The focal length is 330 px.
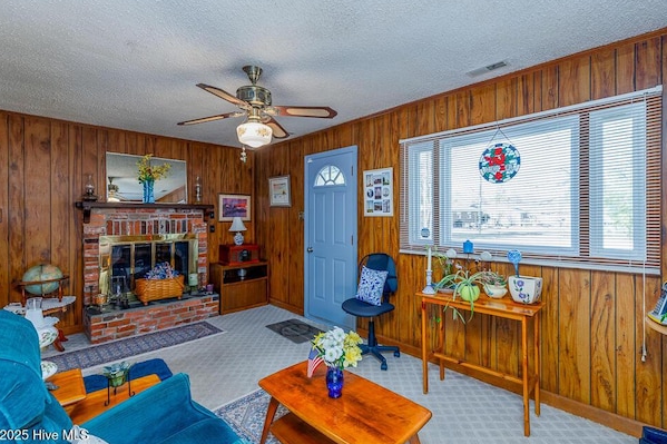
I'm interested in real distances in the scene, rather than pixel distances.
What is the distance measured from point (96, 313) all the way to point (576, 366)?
458 cm

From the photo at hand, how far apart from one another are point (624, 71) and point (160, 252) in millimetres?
5060

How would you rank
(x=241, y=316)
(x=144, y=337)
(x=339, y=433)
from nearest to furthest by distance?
(x=339, y=433)
(x=144, y=337)
(x=241, y=316)

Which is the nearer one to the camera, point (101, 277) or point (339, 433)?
point (339, 433)

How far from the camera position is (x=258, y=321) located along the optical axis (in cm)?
443

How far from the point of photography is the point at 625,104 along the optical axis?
2109 mm

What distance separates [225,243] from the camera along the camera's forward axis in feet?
17.4

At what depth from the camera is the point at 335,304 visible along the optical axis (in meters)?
4.13

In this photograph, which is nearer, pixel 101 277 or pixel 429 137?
pixel 429 137

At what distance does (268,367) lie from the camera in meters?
3.07

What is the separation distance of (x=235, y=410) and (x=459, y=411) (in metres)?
1.60

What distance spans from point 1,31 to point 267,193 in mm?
3464

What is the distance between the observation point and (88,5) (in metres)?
1.76

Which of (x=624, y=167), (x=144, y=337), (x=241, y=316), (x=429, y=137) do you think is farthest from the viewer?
(x=241, y=316)

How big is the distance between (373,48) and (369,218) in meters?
1.91

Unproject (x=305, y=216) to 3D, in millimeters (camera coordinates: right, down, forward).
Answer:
(-376, -78, 4549)

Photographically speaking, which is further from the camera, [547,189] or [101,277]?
[101,277]

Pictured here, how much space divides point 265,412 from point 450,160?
2530 mm

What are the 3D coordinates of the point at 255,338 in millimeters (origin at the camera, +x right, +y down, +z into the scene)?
(-871, 1306, 3783)

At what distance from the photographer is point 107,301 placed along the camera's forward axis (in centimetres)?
408

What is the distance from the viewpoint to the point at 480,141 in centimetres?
281

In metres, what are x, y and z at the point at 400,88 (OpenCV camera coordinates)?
(0.58, -1.17, 2.89)

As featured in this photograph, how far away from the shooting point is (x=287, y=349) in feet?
11.4
